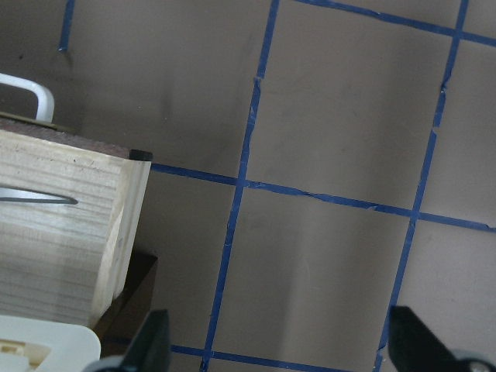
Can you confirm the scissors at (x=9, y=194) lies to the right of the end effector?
no
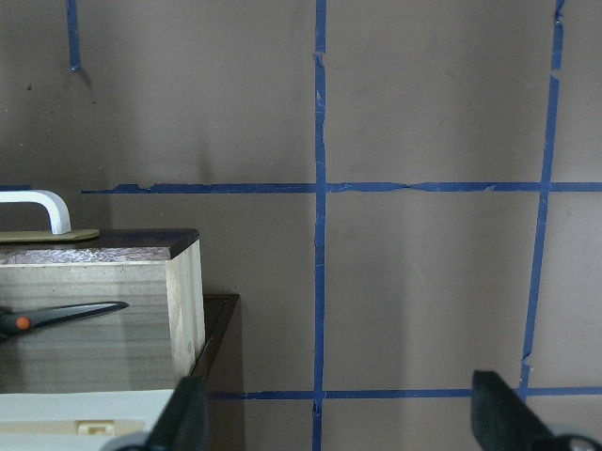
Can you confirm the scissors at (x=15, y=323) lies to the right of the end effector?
no
